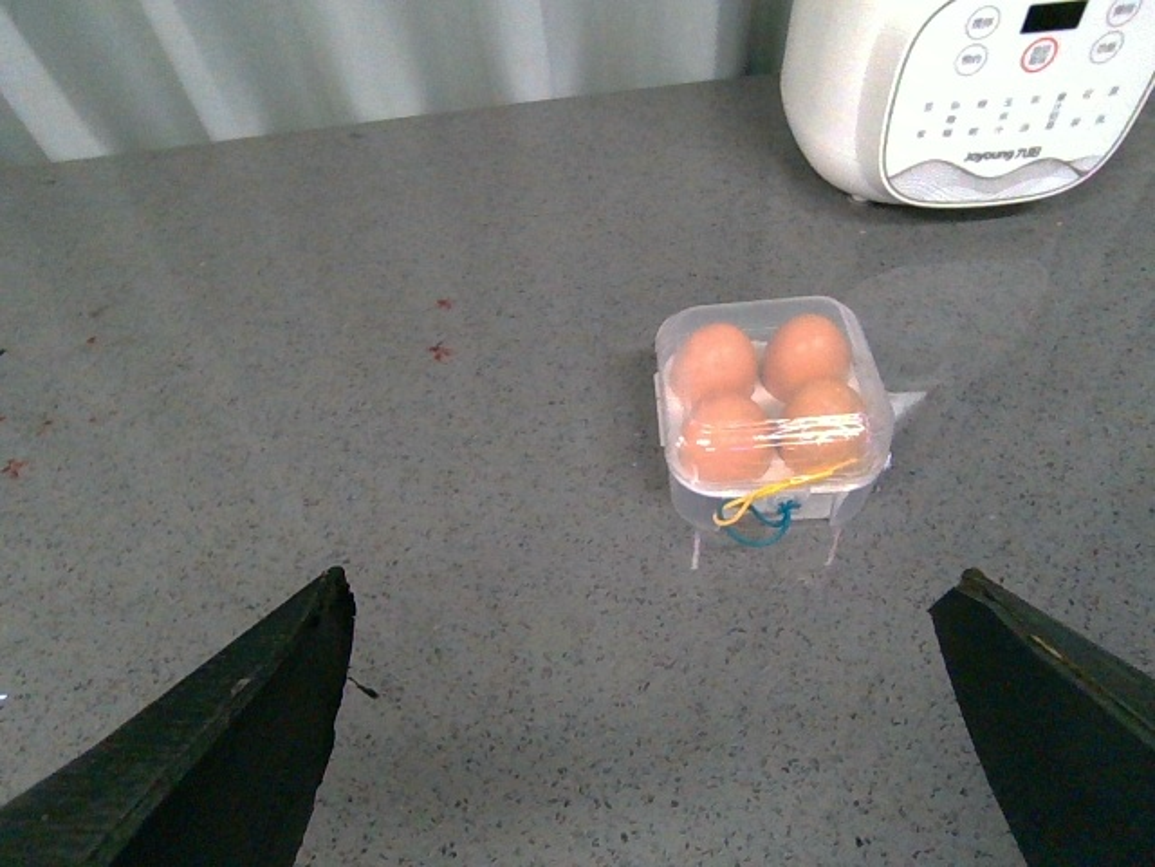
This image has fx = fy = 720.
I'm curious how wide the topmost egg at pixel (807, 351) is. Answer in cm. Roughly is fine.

4 cm

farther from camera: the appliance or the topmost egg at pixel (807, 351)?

the appliance

